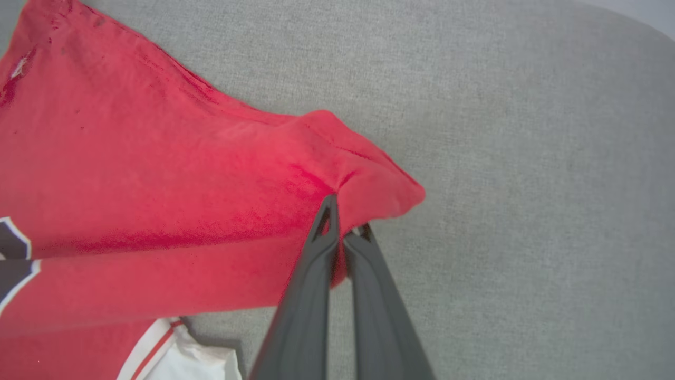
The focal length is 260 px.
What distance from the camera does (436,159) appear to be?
0.191 meters

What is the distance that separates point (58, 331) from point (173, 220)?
11.6 centimetres

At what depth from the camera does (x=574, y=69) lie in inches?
8.20

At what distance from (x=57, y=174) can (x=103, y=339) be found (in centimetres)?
12.8

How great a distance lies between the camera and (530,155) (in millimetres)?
195

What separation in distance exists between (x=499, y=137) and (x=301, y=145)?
0.497 ft

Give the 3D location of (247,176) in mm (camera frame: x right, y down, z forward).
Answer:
(-63, -8, 183)

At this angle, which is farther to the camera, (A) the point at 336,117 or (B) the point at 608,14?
(B) the point at 608,14

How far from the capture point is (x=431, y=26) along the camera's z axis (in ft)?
0.685

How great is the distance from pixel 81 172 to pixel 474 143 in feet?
0.978

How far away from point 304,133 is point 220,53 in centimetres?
10.2

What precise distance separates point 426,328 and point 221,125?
8.22 inches

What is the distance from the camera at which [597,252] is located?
7.51 inches

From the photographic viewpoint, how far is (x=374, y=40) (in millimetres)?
204

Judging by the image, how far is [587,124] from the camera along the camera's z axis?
201 millimetres

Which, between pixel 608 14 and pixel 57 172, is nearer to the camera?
pixel 57 172

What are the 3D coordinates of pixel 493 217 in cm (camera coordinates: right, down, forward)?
(11.7, 2.2, 18.9)

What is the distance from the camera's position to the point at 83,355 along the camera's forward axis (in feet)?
0.567

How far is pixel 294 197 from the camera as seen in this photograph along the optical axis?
18.0 centimetres

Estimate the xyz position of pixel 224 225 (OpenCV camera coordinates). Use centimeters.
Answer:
(-7.9, 2.7, 18.1)
